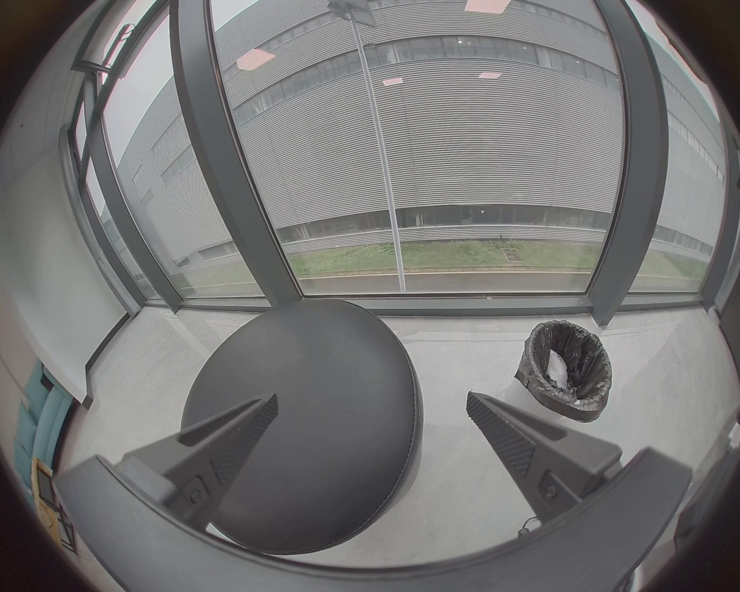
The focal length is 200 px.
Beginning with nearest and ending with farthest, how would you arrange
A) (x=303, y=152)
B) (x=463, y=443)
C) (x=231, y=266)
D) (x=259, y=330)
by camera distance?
(x=259, y=330), (x=463, y=443), (x=303, y=152), (x=231, y=266)

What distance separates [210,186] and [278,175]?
0.250 meters

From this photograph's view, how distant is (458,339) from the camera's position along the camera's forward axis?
694 millimetres

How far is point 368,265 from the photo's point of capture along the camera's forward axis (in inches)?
32.26

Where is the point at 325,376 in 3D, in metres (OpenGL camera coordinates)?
(-0.046, -0.083, -0.198)

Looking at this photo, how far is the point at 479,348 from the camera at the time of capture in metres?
0.643

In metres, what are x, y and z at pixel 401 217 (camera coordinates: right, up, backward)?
(0.110, 0.276, -0.665)

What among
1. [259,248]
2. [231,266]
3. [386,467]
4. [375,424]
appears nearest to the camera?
[386,467]

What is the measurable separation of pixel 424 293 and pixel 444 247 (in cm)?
22.7

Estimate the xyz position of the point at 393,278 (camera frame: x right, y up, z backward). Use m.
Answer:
(0.098, 0.078, -0.832)

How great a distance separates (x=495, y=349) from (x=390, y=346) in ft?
1.978

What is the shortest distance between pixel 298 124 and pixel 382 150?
296mm

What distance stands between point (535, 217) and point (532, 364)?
0.515 metres

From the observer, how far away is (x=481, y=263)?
0.699 m

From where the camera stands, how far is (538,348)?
384 mm

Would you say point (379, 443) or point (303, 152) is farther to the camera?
point (303, 152)

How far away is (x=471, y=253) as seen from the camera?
2.243ft

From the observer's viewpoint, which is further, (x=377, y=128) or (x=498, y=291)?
(x=498, y=291)

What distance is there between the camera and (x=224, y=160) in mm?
509

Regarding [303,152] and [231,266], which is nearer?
[303,152]

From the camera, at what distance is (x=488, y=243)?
0.644 meters

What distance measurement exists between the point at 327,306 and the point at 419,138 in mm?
566

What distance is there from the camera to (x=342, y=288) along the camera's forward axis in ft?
3.047
